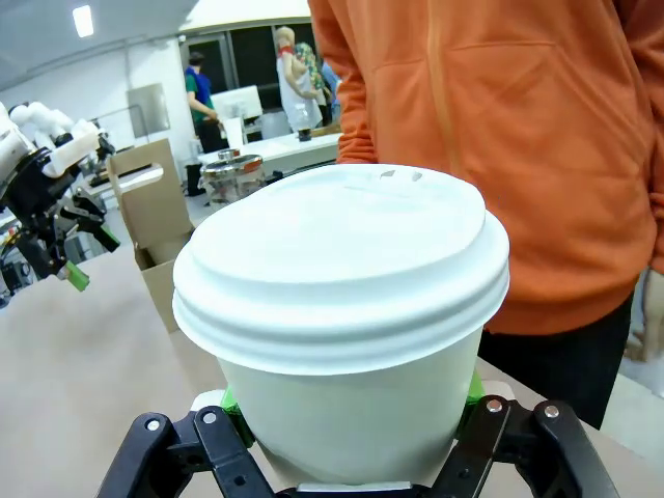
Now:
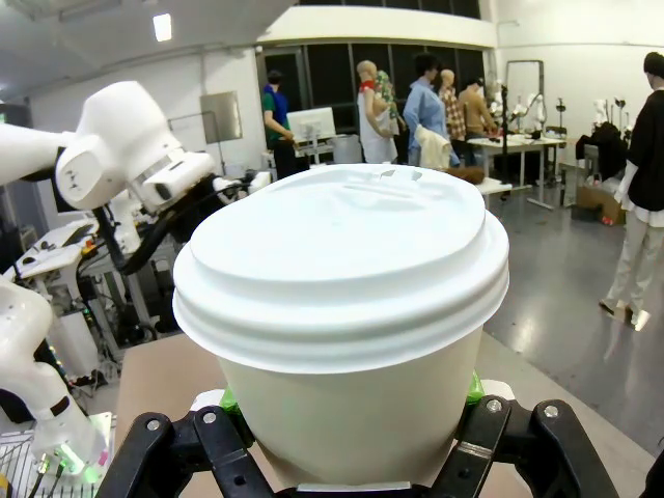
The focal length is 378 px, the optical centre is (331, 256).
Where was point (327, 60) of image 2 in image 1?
[250, 43]
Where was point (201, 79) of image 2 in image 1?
[126, 73]
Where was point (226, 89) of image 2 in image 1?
[152, 82]
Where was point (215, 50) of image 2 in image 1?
[138, 43]
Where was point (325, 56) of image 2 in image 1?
[248, 39]
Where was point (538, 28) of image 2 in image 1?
out of view
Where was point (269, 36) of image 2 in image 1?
[191, 24]
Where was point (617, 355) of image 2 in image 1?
hidden
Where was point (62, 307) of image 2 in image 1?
out of view
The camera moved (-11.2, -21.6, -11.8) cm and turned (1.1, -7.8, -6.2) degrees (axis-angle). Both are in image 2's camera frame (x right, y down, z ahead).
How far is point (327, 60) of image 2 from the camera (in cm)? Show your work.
Match in image 1: (250, 43)
Lens distortion: too large to triangulate
Depth ≈ 580.1 cm
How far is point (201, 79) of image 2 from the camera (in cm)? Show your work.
Match in image 1: (126, 73)
Lens distortion: too large to triangulate
Depth ≈ 526.9 cm
